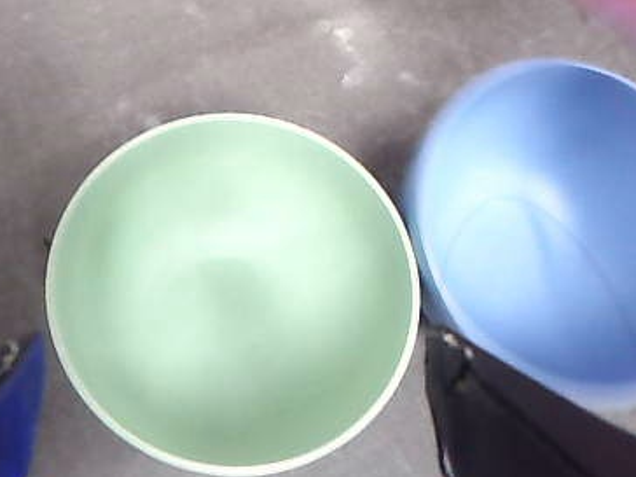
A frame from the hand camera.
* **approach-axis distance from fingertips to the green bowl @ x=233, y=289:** 24.5 centimetres
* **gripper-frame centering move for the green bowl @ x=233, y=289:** left 0.3 centimetres, then down 10.9 centimetres
